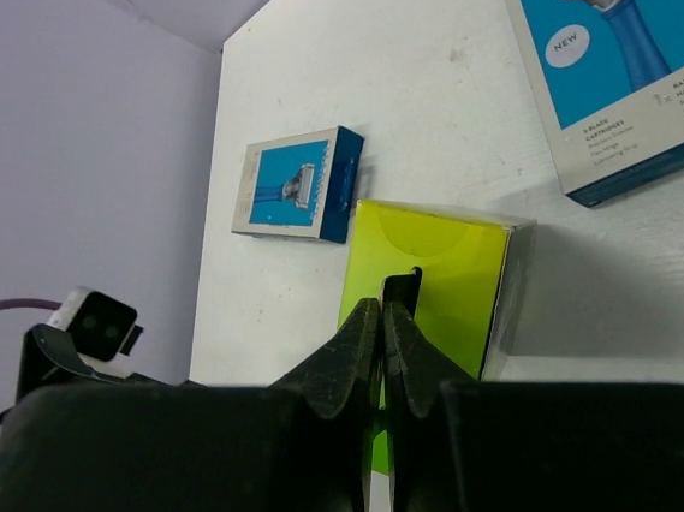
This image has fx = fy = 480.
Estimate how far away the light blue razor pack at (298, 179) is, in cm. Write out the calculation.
Physical size ~ 11.0 cm
Opposite edges: (288, 235), (306, 135)
Apparent size = sqrt((306 - 288)**2 + (235 - 135)**2) = 102 px
Depth = focal length * physical size / apparent size = 480 * 11.0 / 102 = 51.8 cm
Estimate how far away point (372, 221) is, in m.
0.16
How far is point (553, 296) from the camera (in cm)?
31.4
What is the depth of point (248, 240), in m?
0.62
